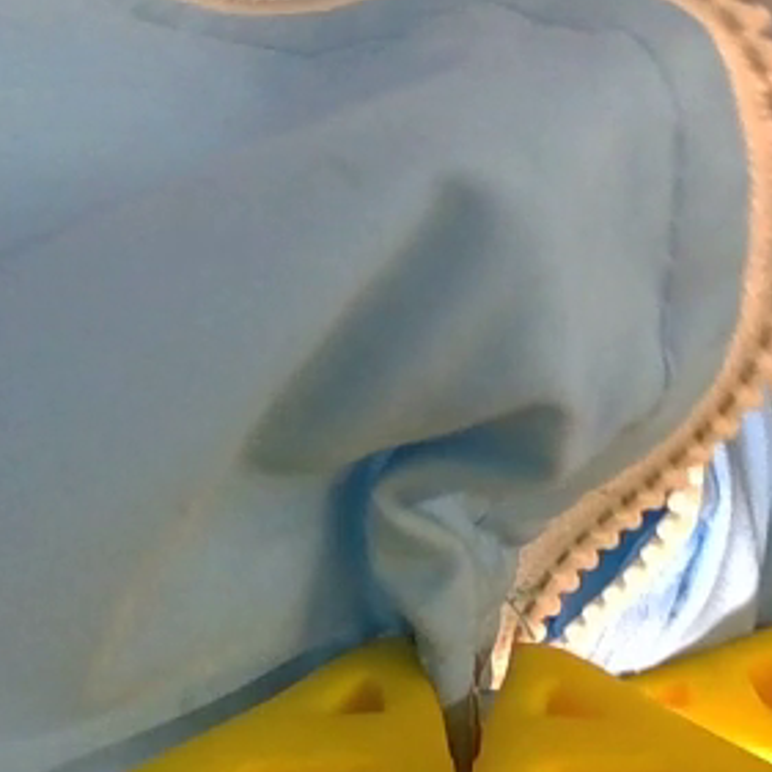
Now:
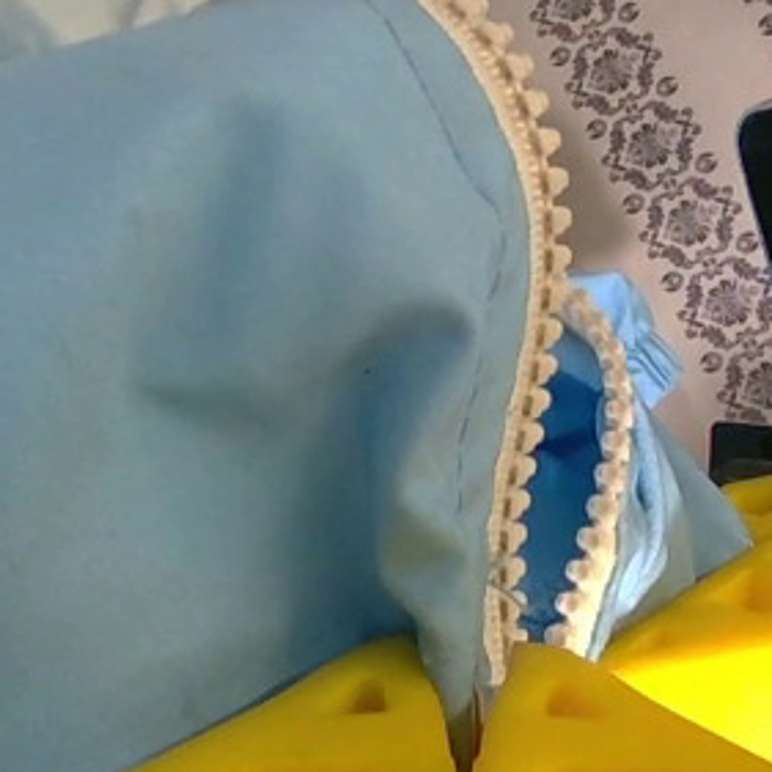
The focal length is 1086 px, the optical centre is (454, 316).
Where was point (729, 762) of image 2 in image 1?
on the gripper
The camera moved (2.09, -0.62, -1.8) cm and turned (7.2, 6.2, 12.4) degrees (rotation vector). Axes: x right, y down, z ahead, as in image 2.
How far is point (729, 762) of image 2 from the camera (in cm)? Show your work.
Same point in image 1: it moves with the camera, so can't triangulate
Estimated depth ≈ 7.2 cm
